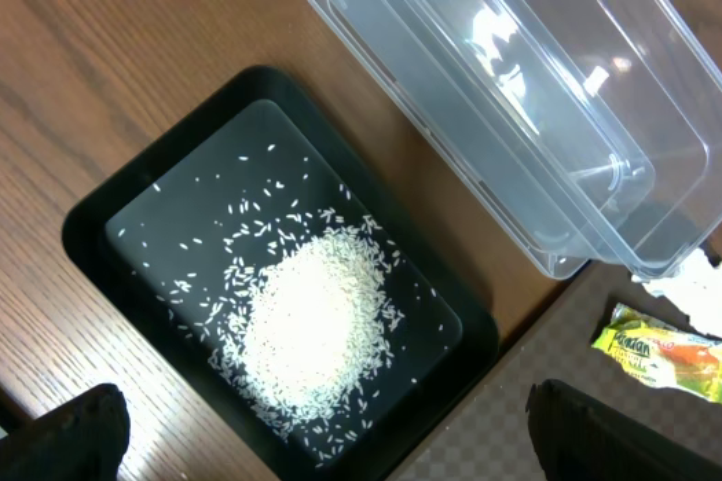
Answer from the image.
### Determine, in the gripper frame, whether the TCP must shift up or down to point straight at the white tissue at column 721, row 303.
Down.

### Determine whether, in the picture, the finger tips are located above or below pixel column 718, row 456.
Above.

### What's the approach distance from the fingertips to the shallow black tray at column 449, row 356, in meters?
0.211 meters.

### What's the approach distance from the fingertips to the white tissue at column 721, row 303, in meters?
0.253 meters.

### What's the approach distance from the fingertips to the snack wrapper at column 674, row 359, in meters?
0.228 meters.

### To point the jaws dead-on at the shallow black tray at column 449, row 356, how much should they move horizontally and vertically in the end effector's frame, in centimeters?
Right: 10.0 centimeters; down: 16.2 centimeters.

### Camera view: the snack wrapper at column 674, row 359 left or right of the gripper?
Right.

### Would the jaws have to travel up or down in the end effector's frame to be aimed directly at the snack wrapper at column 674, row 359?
Down.

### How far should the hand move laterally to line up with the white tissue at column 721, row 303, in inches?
Right: 13.5 inches.

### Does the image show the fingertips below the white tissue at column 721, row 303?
Yes.

